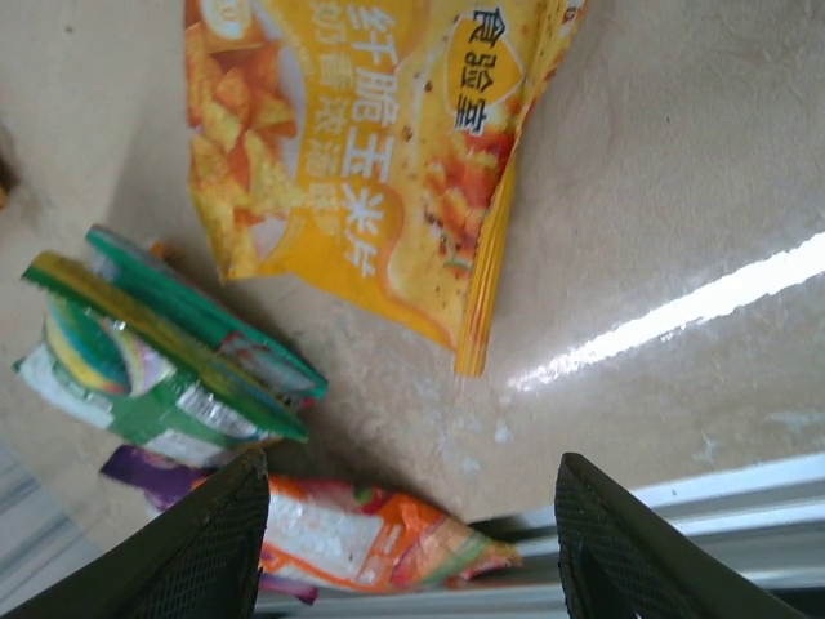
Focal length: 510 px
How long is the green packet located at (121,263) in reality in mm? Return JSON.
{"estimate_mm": 135}
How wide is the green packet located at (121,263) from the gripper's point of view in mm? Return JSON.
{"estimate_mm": 19}
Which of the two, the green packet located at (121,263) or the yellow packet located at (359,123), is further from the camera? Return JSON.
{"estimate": "green packet"}
